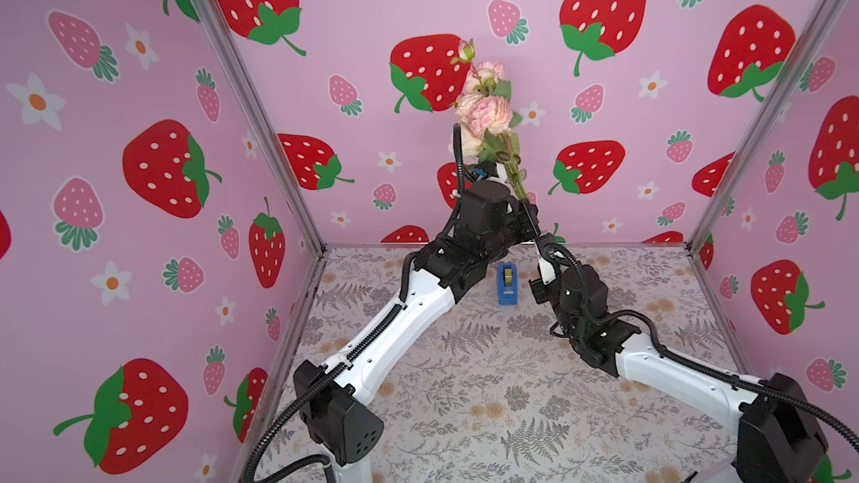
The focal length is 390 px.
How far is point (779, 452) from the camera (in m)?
0.43
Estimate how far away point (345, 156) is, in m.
1.03
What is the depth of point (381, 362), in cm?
47.9
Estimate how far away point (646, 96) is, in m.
0.92
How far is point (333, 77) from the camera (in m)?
0.89
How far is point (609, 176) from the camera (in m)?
1.09
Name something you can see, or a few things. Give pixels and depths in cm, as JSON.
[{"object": "blue tape dispenser", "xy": [508, 273], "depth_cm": 108.5}]
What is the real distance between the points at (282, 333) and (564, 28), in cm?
100.4
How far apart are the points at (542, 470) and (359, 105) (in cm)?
91.5
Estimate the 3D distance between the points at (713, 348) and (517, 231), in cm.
68.2
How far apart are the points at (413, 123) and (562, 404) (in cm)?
74.7
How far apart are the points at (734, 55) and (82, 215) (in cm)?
121.4
